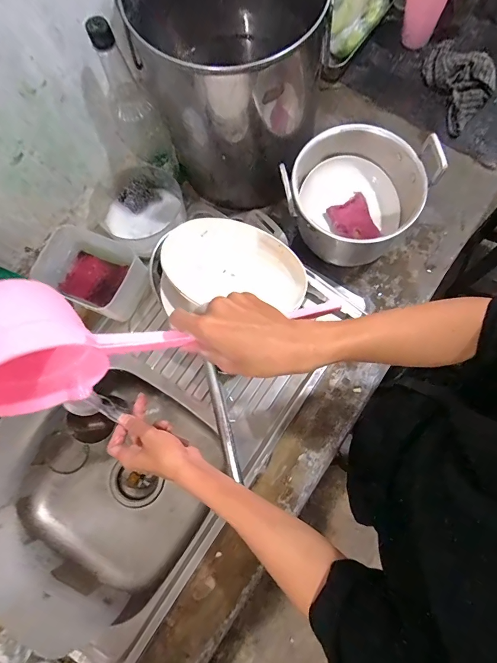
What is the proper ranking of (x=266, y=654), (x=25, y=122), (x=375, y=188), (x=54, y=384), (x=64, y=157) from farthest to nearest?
(x=266, y=654) → (x=375, y=188) → (x=64, y=157) → (x=25, y=122) → (x=54, y=384)

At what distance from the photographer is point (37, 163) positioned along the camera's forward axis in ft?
1.899

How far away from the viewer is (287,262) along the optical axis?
1.886ft

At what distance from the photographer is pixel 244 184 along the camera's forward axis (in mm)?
668

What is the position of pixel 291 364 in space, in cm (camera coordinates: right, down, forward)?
(4.2, 3.3, 32.8)

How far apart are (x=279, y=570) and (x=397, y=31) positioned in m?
1.034

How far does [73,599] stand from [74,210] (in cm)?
64.3

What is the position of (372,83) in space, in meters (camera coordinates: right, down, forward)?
(0.267, -0.515, 0.773)

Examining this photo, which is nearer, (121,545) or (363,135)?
(363,135)

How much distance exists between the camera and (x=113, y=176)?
2.261ft

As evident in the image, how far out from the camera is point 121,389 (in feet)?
2.499

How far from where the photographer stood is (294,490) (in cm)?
57.3

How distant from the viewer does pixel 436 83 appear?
2.425ft

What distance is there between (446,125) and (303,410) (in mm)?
647

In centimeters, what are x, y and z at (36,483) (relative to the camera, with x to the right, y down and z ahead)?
(-40.5, 30.1, 71.0)

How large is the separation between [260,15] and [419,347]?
600 mm

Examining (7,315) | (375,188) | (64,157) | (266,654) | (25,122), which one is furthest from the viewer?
(266,654)

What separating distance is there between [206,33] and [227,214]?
288 mm

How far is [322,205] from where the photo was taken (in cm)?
66.2

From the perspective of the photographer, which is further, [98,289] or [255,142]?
[98,289]

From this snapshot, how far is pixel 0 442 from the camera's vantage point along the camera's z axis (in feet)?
2.066

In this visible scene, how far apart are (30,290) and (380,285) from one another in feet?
1.779

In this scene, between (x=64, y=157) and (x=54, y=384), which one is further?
(x=64, y=157)
